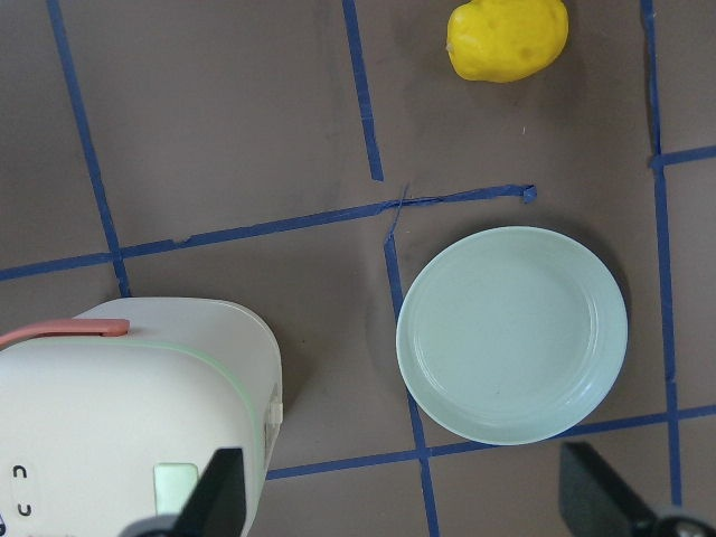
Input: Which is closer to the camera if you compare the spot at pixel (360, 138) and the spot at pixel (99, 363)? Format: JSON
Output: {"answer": "spot at pixel (99, 363)"}
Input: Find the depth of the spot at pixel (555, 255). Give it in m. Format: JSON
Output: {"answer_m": 0.439}
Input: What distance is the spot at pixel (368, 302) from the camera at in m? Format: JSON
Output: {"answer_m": 0.470}
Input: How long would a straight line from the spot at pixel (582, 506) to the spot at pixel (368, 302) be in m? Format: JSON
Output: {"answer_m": 0.343}
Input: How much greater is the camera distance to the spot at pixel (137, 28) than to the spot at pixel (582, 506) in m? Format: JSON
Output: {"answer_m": 0.294}
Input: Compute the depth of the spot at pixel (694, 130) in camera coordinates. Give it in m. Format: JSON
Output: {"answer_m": 0.432}
